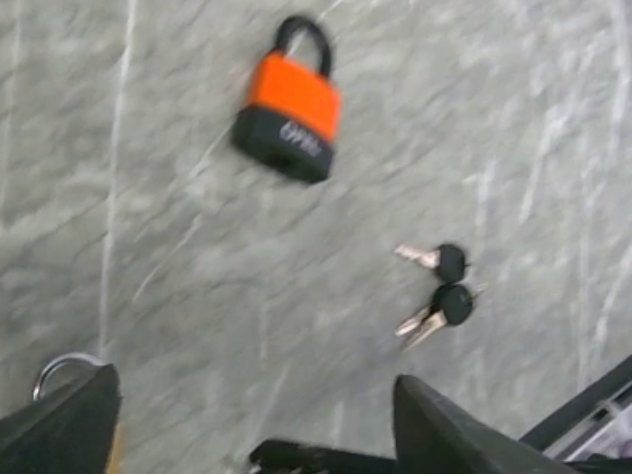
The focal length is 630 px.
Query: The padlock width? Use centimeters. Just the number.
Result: 4
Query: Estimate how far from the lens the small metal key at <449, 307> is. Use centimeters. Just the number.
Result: 35
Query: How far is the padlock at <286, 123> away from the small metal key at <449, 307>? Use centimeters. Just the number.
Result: 15
